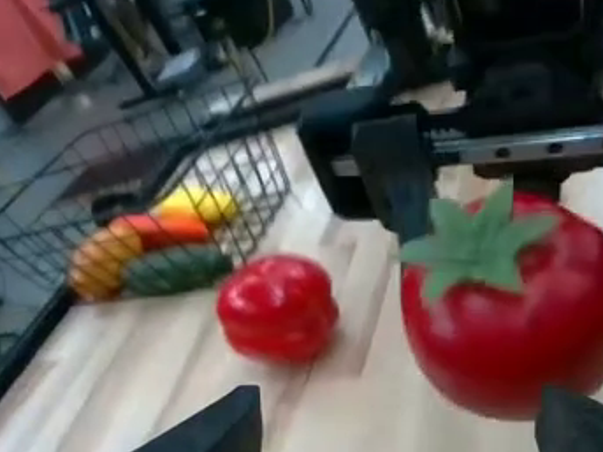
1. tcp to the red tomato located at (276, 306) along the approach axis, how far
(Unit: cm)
27.7 centimetres
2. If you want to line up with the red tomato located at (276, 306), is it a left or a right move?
left
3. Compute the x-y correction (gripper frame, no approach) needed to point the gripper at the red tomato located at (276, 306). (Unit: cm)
6.2 centimetres to the left and 7.8 centimetres down
